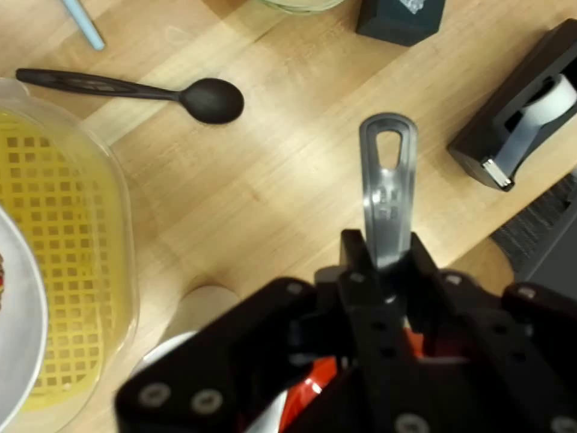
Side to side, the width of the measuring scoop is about 17 millimetres.
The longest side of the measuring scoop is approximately 52 millimetres.
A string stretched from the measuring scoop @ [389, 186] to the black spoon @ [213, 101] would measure 222 millimetres.
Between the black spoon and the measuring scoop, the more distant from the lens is the black spoon.
